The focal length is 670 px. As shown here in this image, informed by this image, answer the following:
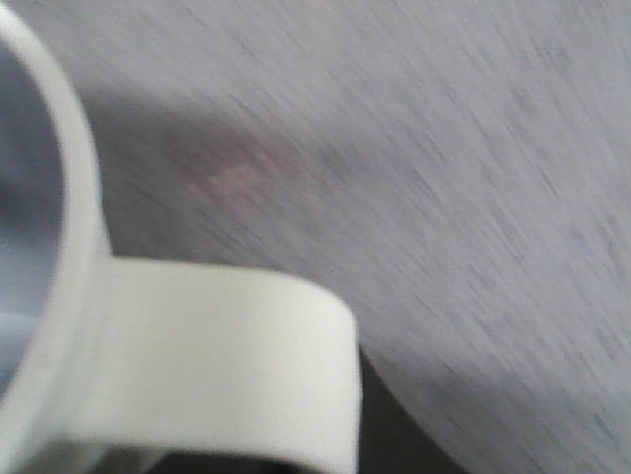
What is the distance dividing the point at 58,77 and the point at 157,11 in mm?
166

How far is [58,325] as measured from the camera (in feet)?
0.224

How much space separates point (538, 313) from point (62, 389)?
151mm

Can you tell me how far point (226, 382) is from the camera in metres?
0.076

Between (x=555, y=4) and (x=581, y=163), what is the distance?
7.0cm

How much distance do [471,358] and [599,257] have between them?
5.2cm

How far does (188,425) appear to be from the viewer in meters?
0.074

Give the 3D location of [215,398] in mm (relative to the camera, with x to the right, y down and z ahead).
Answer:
(-11, 18, 75)

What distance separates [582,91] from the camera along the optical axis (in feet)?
0.754

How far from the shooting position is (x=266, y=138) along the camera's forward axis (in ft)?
0.704

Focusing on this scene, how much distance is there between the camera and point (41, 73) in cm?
8.3

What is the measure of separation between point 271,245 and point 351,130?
49 millimetres

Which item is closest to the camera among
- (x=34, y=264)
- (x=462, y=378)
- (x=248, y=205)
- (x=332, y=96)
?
(x=34, y=264)

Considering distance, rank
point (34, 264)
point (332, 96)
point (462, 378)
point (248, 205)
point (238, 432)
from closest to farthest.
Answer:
point (238, 432) → point (34, 264) → point (462, 378) → point (248, 205) → point (332, 96)

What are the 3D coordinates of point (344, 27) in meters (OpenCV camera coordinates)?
(0.010, -0.075, 0.237)

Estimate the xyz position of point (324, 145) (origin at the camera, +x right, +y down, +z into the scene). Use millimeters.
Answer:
(3, -30, 214)

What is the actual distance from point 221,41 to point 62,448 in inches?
7.19

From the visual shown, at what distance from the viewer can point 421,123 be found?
22.0cm

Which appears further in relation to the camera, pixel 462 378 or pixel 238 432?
pixel 462 378

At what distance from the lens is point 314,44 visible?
234 millimetres

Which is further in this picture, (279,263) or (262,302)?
(279,263)

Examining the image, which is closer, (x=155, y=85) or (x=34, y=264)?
(x=34, y=264)

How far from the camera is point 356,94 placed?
0.225 m
